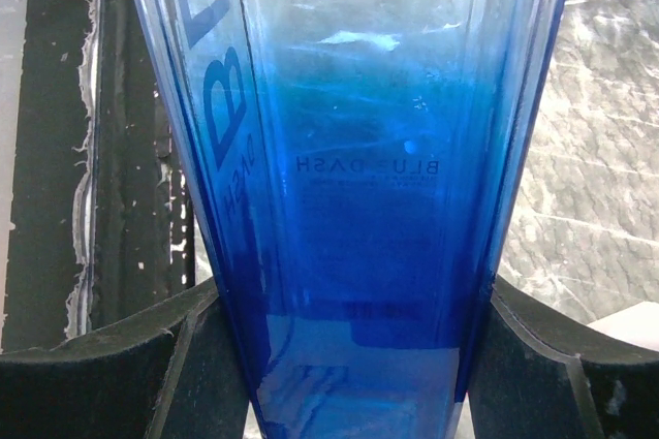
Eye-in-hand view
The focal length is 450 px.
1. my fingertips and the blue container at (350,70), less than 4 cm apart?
No
